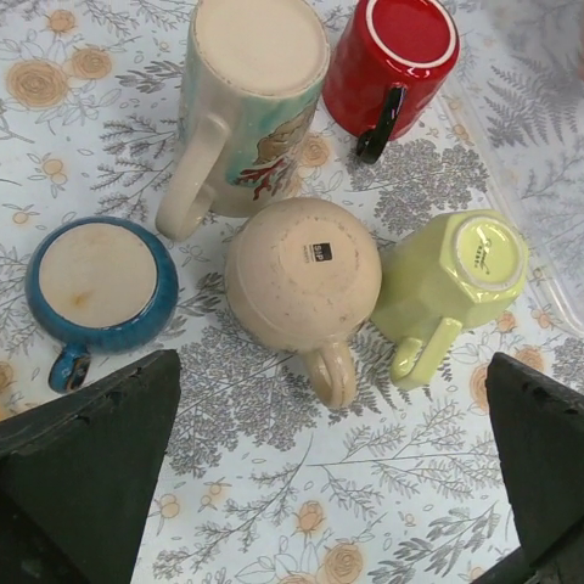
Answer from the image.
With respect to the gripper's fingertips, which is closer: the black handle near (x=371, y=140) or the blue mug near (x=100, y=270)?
blue mug
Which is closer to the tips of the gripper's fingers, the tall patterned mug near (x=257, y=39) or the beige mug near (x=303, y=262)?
beige mug
